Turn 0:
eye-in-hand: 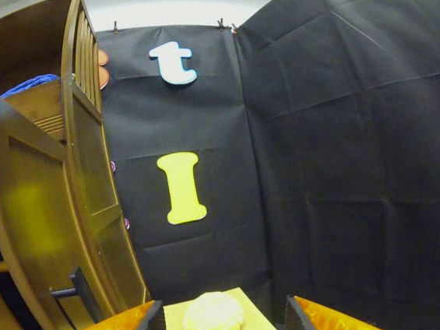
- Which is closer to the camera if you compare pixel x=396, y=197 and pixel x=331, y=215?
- That's pixel x=396, y=197.
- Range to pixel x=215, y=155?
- The camera is 0.37 metres from pixel x=215, y=155.
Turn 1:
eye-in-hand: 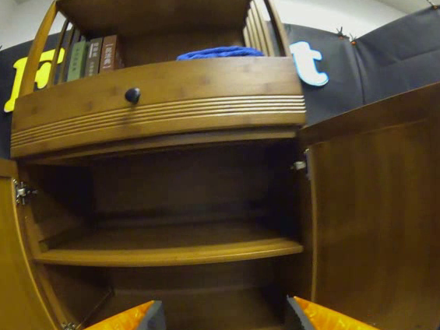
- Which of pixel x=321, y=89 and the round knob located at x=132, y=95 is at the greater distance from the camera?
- That's pixel x=321, y=89.
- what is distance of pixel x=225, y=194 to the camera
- I'd say 0.29 metres.
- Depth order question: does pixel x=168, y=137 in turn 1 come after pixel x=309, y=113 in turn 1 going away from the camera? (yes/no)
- No
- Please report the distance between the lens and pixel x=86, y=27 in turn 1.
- I'd say 0.23 metres.
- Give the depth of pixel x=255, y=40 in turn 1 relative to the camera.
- Somewhere near 0.25 metres.
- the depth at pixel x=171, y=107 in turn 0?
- Pixel x=171, y=107 in turn 0 sits about 0.36 metres away.
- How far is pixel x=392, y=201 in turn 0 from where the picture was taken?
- Somewhere near 0.21 metres.
